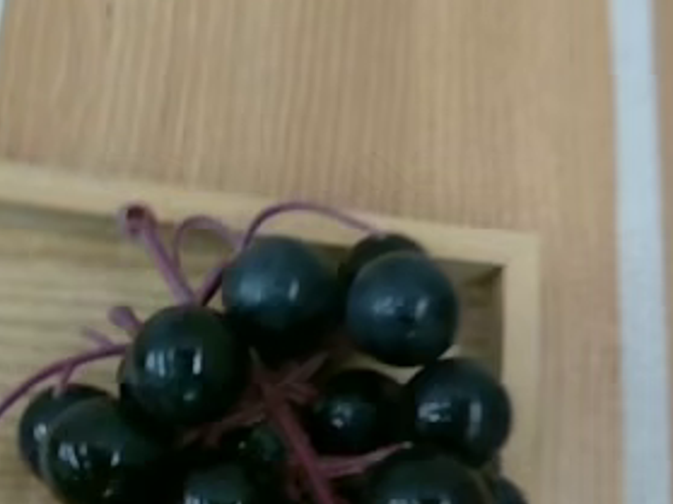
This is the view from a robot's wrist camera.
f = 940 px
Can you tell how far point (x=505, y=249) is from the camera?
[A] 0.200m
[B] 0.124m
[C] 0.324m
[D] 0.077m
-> [A]
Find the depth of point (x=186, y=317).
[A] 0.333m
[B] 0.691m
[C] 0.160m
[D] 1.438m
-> [C]
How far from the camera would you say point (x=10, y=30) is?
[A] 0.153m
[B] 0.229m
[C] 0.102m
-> [B]
